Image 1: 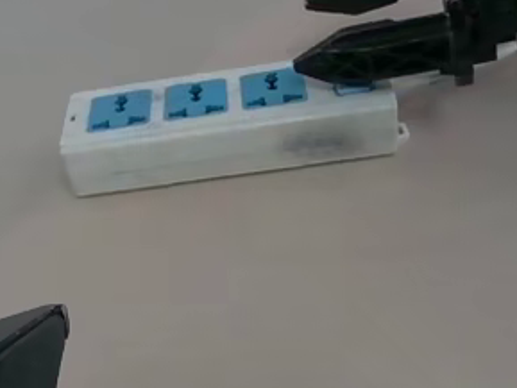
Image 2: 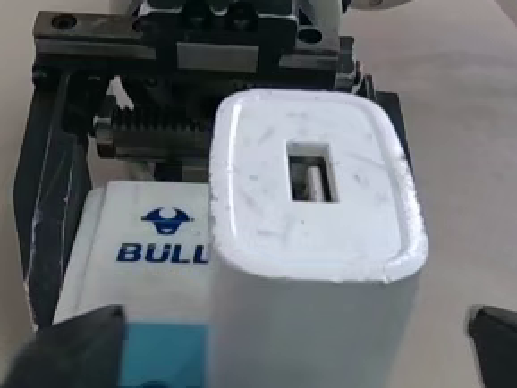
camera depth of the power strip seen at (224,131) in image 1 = 366mm
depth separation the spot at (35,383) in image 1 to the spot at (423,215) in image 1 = 257mm
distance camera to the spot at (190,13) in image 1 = 518mm
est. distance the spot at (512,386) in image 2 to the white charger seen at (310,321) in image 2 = 33mm
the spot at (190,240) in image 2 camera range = 155mm
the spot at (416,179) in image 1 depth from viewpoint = 361mm
